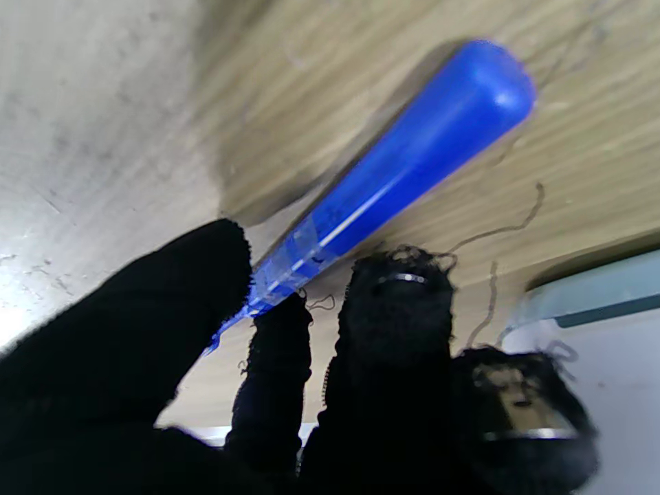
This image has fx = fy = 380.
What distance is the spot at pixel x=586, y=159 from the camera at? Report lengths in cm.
Roughly 7.8 centimeters.
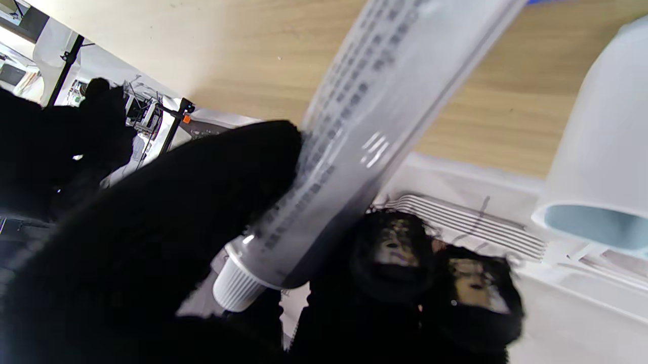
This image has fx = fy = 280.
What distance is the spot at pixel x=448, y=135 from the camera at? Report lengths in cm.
Roughly 43.5 centimeters.
